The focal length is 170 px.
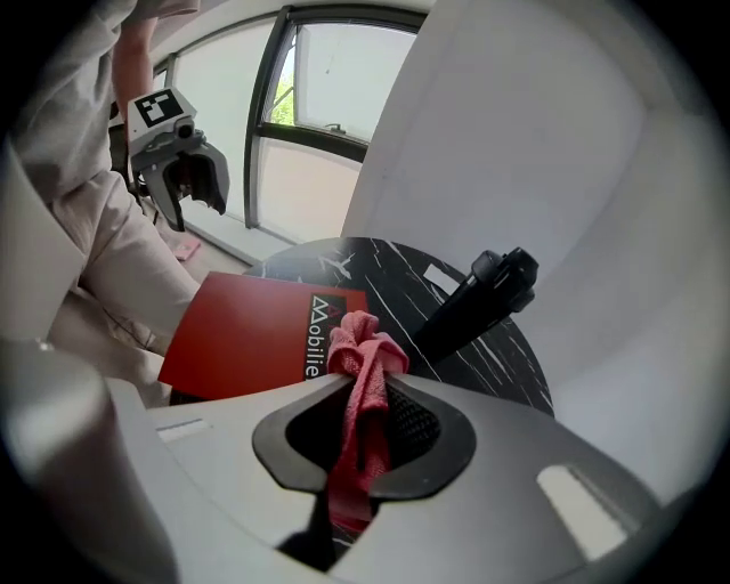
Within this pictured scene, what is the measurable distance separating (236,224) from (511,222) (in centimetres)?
194.3

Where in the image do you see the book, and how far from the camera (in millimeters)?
(245, 331), 181 millimeters

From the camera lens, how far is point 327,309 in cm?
24.2

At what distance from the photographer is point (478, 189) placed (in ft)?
1.769

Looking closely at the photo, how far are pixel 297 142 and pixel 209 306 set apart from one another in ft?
3.894

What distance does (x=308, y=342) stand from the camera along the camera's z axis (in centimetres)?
20.1

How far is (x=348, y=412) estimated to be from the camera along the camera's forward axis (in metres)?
0.080

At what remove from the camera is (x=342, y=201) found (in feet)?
3.475

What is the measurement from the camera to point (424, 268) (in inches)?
19.00

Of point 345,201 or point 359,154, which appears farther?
point 345,201

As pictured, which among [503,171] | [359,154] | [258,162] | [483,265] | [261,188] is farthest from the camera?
[261,188]

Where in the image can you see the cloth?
(361,376)

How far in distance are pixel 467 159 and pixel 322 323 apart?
28.89 inches

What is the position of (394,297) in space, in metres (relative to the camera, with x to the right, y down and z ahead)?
(0.064, 0.011, 0.357)

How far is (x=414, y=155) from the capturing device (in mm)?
532

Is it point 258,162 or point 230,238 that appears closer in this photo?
point 258,162

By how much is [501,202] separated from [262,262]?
2.748ft

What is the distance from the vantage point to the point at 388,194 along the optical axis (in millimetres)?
653

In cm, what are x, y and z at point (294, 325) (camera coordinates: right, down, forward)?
(-8.7, 4.3, 20.9)
